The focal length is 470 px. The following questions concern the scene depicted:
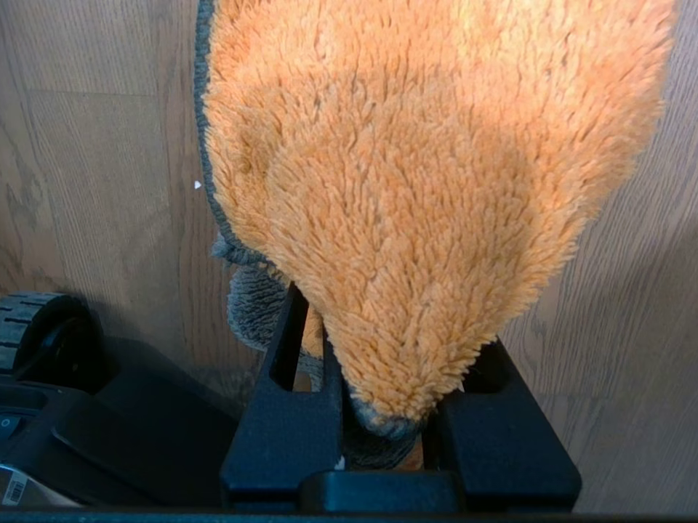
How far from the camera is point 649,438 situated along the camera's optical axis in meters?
0.540

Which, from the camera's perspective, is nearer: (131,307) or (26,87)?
(26,87)

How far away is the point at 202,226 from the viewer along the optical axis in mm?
467

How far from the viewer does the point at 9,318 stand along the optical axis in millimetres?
428

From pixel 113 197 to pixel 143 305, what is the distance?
0.125 meters

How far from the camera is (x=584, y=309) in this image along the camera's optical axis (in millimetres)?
467

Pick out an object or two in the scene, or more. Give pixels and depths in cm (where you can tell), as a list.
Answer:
- wheel [9, 341]: 41.6 cm
- small white barcode sticker [15, 489]

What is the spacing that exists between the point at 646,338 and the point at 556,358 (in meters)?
0.090

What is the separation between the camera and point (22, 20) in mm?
397

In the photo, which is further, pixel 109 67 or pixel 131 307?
pixel 131 307

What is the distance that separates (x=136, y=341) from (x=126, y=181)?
192 millimetres

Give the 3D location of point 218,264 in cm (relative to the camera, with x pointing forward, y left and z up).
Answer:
(48.4, 13.7, -0.4)

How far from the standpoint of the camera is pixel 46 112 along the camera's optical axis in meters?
0.430

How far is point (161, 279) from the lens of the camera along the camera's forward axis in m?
0.496

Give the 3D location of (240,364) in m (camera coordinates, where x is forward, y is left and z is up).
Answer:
(0.532, 0.126, -0.118)

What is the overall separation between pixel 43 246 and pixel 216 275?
0.629ft

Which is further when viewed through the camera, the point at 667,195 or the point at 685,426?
the point at 685,426

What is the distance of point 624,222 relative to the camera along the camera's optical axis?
42.6 centimetres
